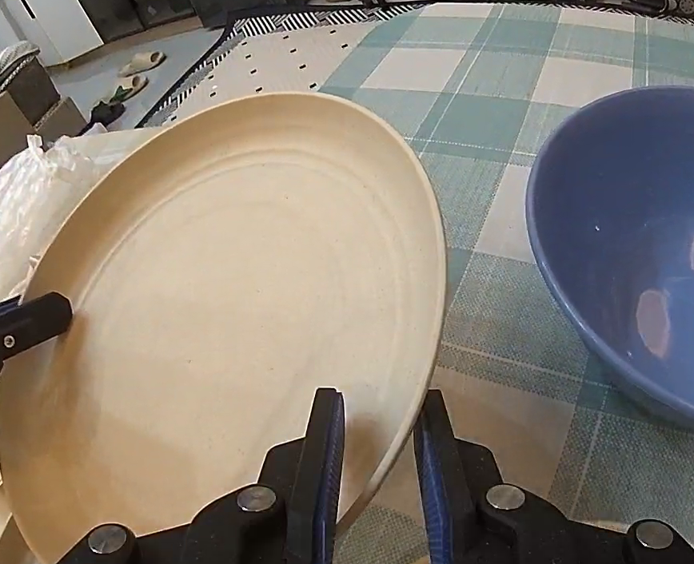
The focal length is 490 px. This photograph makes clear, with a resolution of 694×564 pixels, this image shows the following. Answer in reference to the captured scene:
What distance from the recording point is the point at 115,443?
17.0 cm

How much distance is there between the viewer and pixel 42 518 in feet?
0.468

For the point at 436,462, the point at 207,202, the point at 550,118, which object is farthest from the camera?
the point at 550,118

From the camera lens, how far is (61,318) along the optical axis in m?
0.192

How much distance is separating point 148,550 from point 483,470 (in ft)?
0.207

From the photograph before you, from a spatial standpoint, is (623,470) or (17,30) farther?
(17,30)

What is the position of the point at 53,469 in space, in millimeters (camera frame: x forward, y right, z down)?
(163, -121, 76)

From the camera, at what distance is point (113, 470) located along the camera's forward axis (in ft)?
0.536

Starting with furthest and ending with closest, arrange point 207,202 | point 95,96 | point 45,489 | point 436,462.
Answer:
1. point 95,96
2. point 207,202
3. point 45,489
4. point 436,462

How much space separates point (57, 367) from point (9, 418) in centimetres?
3.4

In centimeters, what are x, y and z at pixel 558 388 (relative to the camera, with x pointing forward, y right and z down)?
(21.9, 10.3, 5.3)

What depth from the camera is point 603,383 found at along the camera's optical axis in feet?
0.694

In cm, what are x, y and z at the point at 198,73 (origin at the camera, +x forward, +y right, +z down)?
(186.3, -63.4, -87.3)

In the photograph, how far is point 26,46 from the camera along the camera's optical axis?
1.277 metres

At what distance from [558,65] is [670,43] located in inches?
5.13

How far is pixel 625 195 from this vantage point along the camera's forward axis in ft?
0.692

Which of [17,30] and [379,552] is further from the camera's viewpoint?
[17,30]

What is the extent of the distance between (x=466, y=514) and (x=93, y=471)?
155mm

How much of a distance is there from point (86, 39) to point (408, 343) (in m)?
3.355

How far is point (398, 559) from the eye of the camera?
0.203m

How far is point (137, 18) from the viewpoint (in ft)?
7.717

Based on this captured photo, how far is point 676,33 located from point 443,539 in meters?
0.519

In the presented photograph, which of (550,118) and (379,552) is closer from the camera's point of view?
(379,552)
